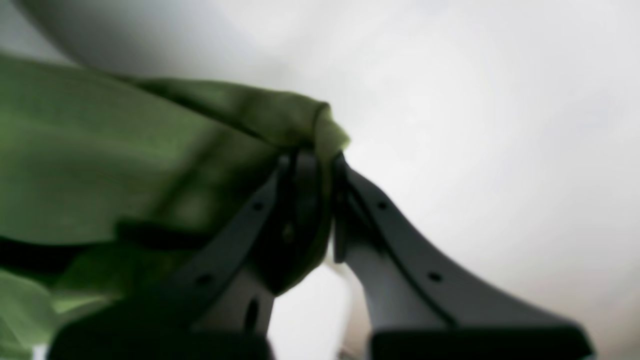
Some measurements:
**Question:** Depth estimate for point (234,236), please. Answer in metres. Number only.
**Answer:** 0.072

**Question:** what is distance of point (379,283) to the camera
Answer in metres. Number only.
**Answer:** 0.075

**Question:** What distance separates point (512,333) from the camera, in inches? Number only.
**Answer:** 1.5

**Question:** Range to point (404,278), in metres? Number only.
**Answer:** 0.059

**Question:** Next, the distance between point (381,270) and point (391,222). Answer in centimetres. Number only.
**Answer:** 1.3

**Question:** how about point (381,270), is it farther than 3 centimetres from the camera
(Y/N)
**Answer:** Y

